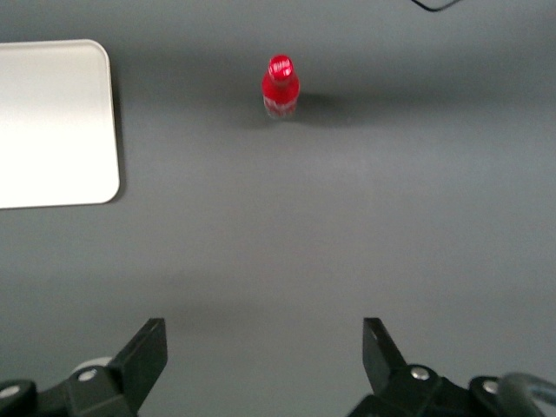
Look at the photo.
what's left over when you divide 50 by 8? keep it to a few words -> a remainder of 2
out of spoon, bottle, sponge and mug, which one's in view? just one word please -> bottle
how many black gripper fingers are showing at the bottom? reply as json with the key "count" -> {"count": 2}
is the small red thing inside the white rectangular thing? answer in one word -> no
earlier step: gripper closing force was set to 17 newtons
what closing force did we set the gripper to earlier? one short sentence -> the closing force was set to 17 newtons.
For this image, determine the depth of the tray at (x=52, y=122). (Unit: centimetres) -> approx. 55.0 centimeters
